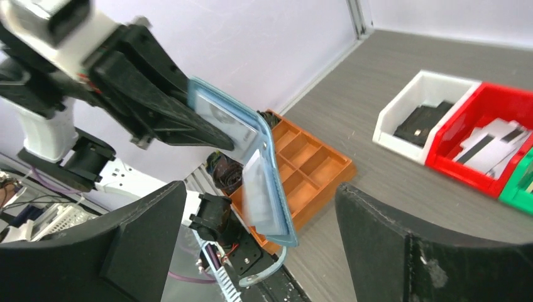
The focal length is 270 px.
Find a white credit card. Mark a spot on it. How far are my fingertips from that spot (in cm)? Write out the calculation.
Where the fingertips would meet: pixel (257, 187), depth: about 14.9 cm
White credit card: pixel (214, 113), depth: about 21.9 cm
Ahead = object depth - fingertip depth = 21.9 - 14.9 = 7.0 cm
Right of the fingertips: about -3.6 cm
Down from the fingertips: about -5.1 cm
Distance = sqrt(ahead^2 + right^2 + down^2) = sqrt(7.0^2 + (-3.6)^2 + (-5.1)^2) = 9.4 cm
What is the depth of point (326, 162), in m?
0.649
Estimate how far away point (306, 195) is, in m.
0.623
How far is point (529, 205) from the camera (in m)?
0.391
